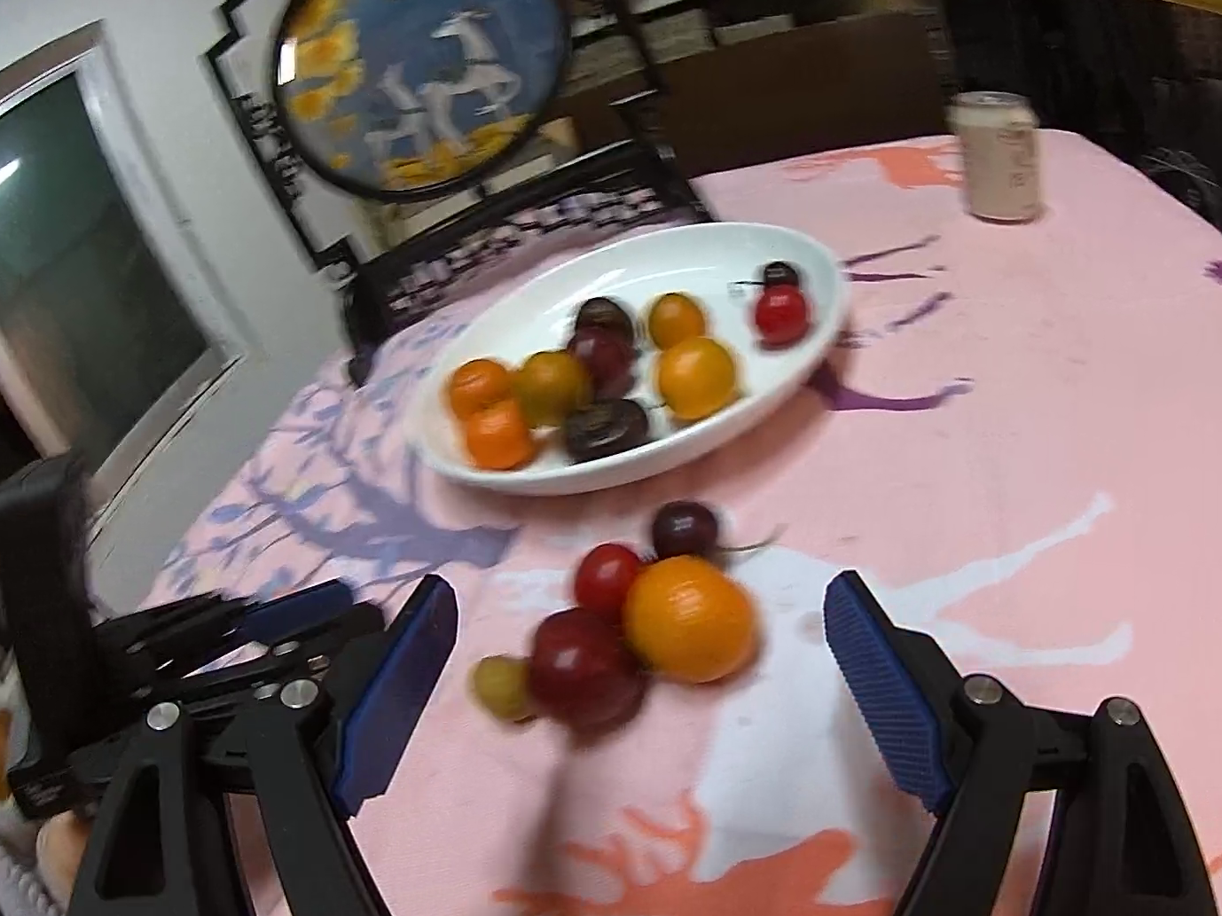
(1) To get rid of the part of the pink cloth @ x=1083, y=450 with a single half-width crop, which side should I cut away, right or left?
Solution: right
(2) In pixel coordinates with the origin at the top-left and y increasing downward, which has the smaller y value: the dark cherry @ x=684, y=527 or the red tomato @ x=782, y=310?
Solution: the red tomato
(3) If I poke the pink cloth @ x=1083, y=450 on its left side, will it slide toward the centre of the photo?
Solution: no
